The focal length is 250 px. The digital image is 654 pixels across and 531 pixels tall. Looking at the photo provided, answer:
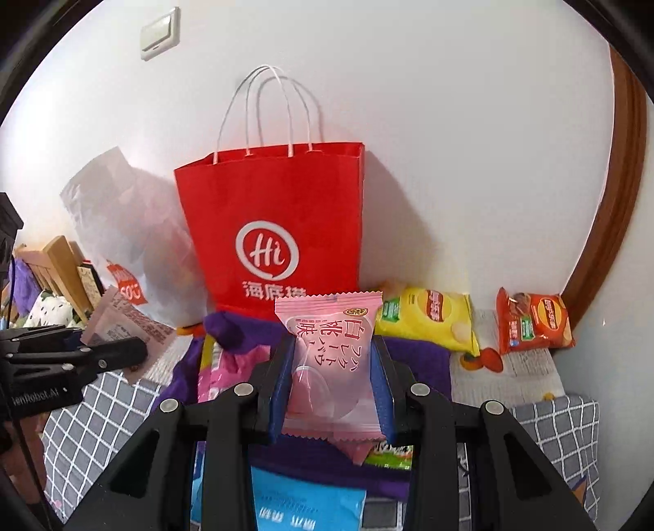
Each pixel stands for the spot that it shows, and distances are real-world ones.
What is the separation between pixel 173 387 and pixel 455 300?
0.447m

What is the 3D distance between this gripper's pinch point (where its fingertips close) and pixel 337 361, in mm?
25

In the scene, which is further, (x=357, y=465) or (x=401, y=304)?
(x=401, y=304)

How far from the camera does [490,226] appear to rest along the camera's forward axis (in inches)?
13.29

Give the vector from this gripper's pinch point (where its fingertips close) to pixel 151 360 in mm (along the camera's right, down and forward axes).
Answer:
(-123, 19, 3)

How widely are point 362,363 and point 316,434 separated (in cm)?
3.8

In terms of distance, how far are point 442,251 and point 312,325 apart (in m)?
0.331

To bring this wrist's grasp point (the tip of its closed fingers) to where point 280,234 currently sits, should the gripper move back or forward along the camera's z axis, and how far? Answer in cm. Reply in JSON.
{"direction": "forward", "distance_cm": 15.6}

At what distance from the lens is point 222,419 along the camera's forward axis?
61mm

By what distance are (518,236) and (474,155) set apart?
0.163 m

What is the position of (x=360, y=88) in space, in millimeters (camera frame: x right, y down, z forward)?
(35, -237, 250)

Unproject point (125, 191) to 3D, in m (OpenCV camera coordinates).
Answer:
(-0.295, -0.123, 0.254)

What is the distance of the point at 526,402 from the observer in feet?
0.844

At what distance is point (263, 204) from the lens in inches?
10.39

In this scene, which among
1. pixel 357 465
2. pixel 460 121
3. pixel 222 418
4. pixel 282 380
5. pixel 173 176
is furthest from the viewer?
pixel 173 176

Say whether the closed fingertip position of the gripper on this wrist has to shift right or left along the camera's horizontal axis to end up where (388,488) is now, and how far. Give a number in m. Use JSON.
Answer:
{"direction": "right", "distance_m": 0.054}

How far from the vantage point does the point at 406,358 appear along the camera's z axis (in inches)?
12.91

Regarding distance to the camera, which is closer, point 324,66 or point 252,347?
point 324,66

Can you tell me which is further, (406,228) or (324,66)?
(406,228)

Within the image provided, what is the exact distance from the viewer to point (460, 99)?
0.763 ft

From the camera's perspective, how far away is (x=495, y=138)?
0.254 meters

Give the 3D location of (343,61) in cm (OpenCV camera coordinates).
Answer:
(1.4, -26.8, 22.7)

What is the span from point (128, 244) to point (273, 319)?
0.821 ft

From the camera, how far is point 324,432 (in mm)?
94

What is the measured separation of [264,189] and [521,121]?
0.359 m

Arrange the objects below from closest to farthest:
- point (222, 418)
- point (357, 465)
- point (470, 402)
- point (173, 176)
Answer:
1. point (222, 418)
2. point (357, 465)
3. point (470, 402)
4. point (173, 176)

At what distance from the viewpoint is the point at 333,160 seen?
221 millimetres
